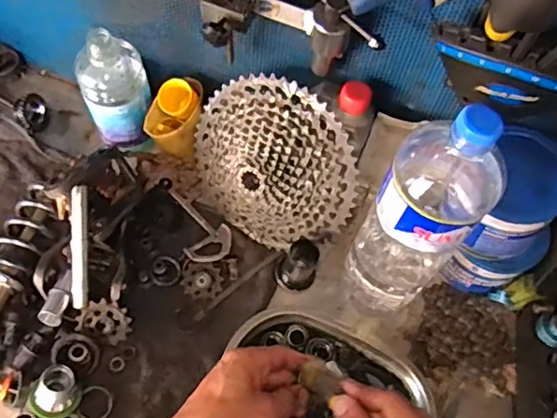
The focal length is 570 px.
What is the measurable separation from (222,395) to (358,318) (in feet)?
0.802

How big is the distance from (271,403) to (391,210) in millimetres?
187

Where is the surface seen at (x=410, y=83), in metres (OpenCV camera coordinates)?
(0.131, -0.124, 0.569)

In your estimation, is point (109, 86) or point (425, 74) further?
point (109, 86)

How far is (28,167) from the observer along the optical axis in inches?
27.59

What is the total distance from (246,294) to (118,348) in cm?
14.9

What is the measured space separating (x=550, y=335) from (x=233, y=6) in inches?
17.97

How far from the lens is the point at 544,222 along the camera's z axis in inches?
20.51

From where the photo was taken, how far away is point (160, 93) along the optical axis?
2.119ft

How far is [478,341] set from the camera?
629 millimetres

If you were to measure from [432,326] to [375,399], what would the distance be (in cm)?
22.0

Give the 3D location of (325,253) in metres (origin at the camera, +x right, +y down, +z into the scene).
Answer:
(0.056, 0.054, 0.687)

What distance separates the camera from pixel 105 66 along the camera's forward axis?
60.3 cm

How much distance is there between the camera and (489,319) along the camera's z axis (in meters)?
0.641

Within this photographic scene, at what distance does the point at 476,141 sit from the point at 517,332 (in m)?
0.329

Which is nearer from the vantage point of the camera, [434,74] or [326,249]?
[434,74]

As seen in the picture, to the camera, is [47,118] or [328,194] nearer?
[328,194]

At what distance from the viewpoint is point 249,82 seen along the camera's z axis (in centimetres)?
59.2

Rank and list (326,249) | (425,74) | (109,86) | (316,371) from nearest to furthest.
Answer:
1. (316,371)
2. (425,74)
3. (109,86)
4. (326,249)

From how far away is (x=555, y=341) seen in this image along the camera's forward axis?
592 mm

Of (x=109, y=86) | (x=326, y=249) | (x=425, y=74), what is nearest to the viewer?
(x=425, y=74)

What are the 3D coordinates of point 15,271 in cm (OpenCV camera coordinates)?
(-28.0, 6.7, 60.4)

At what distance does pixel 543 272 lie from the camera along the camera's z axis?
0.605 metres
